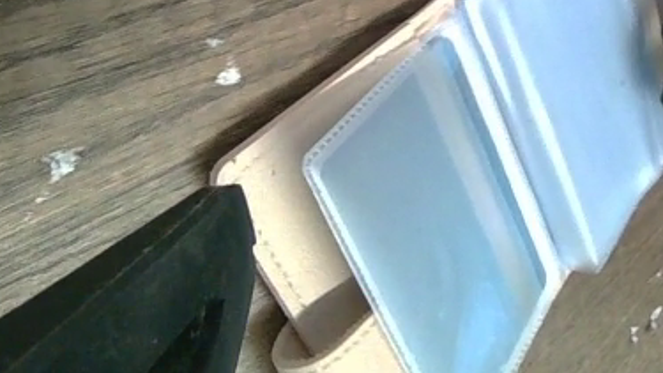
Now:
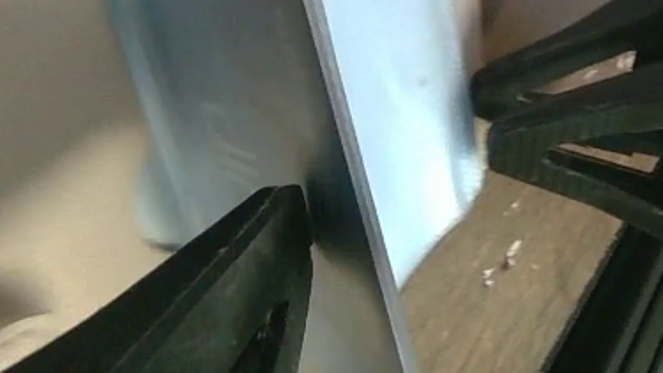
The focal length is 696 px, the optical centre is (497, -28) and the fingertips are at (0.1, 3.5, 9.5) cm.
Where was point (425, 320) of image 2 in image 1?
[581, 359]
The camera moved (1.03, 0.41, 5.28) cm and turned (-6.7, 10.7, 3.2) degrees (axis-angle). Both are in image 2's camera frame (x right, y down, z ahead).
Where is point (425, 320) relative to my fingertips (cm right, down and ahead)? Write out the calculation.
Same point in image 1: (581, 359)
Lens distortion: small
With the camera's turn undone = (581, 359) rotated by (6.7, -10.7, -3.2) degrees = (467, 255)
Shift in y = 255 - 320 = -65 px
Pixels from centre = 255 - (-28) = 283 px
Depth = (focal length * move down - pixels from centre * move ahead) / shift = (696 * 0.41 - 283 * 5.28) / (-65) = (285.36 - 1494.24) / (-65) = -1208.88 / (-65) = 18.6 cm
Right of the camera: about -1.9 cm
Down from the camera: about 9.5 cm
Offset = (right, down, depth) - fingertips = (-1.9, 9.5, 18.6) - (0.1, 3.5, 9.5) = (-2.0, 6.0, 9.1) cm
If I closed now, would that point be between the fingertips? no
